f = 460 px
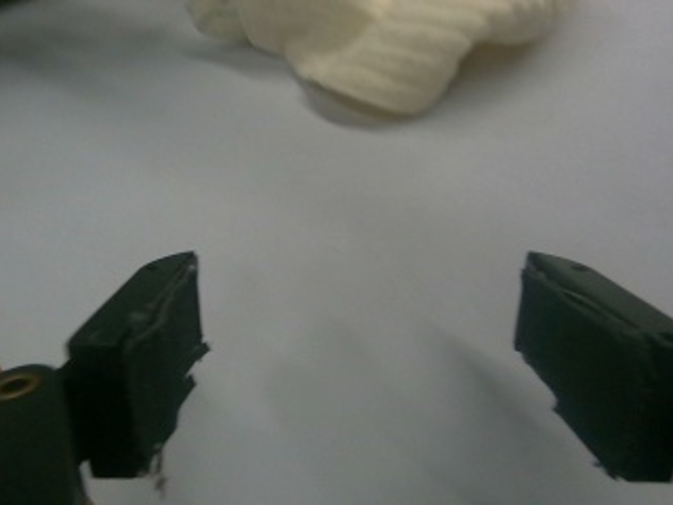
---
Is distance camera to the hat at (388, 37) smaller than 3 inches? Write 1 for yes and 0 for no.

0

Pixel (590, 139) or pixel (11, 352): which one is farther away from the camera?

Pixel (590, 139).

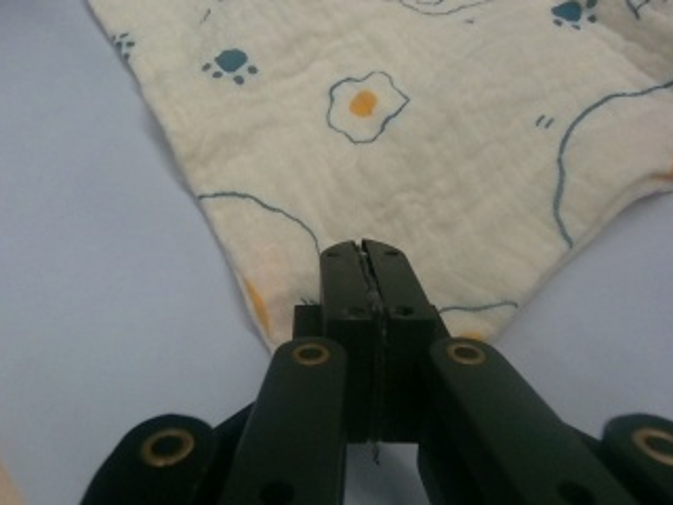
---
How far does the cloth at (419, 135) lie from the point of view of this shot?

About 6.4 inches.

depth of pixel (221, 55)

About 7.0 inches.

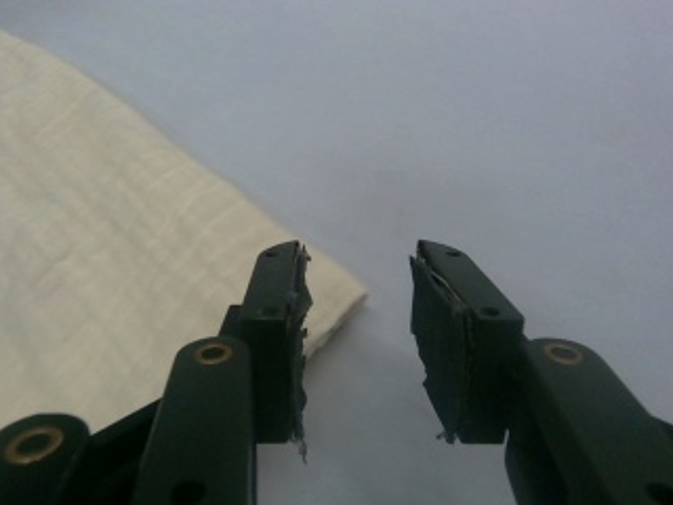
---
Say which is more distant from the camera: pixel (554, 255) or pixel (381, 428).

Pixel (554, 255).

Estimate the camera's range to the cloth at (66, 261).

About 6.4 inches.

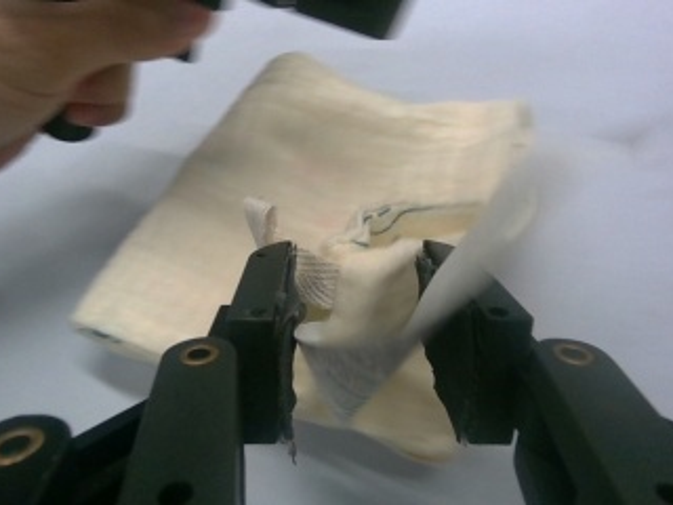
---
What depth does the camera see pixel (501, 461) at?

About 5.1 inches.

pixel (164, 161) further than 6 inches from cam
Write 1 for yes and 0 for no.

1

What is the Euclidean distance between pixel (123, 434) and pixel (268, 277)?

About 1.5 inches.

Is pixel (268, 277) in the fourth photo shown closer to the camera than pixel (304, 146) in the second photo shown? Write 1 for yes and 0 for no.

1

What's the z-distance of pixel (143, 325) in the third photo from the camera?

About 5.7 inches.

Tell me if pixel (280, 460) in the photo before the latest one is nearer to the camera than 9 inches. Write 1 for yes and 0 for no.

1

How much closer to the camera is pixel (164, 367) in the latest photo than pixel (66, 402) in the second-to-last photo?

2.2 inches.

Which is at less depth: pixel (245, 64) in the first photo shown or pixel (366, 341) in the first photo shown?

Pixel (366, 341) in the first photo shown.

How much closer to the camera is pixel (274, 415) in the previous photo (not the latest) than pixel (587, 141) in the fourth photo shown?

4.9 inches.

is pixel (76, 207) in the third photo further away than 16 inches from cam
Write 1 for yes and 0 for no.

0

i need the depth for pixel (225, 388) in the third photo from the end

About 4.7 inches.

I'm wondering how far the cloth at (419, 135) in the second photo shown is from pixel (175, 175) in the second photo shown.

About 3.4 inches.

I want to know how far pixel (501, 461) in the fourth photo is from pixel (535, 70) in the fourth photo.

About 7.8 inches.

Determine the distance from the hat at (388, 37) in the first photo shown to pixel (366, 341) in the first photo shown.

About 4.8 inches.

